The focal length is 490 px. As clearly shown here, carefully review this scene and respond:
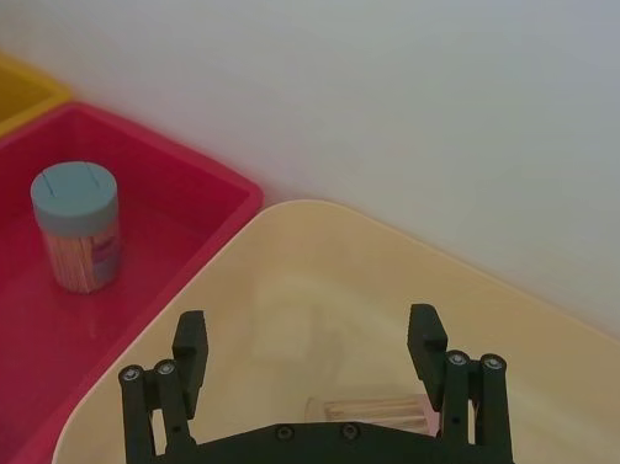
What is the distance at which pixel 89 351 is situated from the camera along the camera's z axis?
0.994 feet

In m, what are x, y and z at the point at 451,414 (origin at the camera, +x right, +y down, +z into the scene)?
(0.039, 0.050, 0.136)

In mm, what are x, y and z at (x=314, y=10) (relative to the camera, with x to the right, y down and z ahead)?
(3, -121, 260)

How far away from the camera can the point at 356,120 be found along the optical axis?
29.2 centimetres

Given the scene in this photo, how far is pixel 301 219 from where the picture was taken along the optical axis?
0.339 m

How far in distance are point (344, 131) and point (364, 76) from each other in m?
0.038

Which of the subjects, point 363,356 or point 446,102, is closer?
point 446,102

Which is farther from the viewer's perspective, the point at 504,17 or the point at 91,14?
the point at 91,14

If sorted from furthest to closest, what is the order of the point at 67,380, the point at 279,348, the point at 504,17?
the point at 279,348 → the point at 67,380 → the point at 504,17

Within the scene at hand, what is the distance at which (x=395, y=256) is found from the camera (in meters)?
0.333

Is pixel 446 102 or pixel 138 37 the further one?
pixel 138 37

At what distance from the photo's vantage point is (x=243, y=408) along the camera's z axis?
30.6 centimetres

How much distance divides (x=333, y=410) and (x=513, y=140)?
195 mm

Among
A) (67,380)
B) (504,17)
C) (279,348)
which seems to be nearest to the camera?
(504,17)

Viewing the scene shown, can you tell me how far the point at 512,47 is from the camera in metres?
0.235

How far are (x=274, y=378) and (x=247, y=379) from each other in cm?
1.8

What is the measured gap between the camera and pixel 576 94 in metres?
0.236

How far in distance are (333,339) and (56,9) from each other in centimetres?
31.7

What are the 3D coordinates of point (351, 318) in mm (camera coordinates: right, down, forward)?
(30, 63, 363)

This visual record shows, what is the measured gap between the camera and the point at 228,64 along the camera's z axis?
305 millimetres

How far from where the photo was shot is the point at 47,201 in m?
0.270

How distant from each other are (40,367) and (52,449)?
0.346 feet

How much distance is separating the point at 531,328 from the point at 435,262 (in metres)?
0.070
